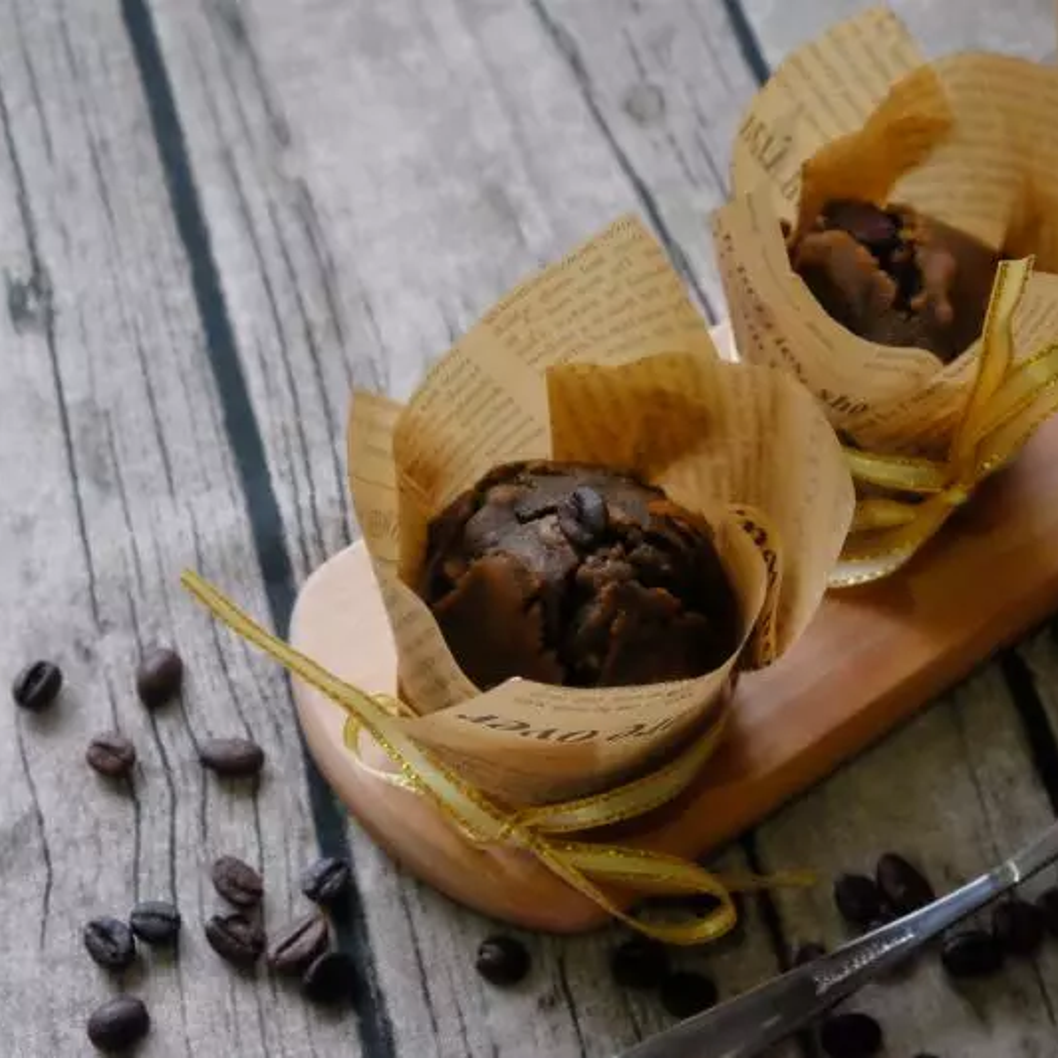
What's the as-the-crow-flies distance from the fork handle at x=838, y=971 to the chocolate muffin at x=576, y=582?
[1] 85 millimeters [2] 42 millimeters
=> [1] 85 millimeters
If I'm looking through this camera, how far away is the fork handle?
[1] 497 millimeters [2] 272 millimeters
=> [1] 497 millimeters
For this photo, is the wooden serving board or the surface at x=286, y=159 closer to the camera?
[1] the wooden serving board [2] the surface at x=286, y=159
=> [1] the wooden serving board
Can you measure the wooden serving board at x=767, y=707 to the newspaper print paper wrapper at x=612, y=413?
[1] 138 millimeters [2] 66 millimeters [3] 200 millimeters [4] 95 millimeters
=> [2] 66 millimeters
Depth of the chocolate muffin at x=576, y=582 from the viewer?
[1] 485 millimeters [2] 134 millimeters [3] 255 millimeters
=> [1] 485 millimeters
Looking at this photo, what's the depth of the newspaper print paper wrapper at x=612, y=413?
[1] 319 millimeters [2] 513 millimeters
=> [2] 513 millimeters
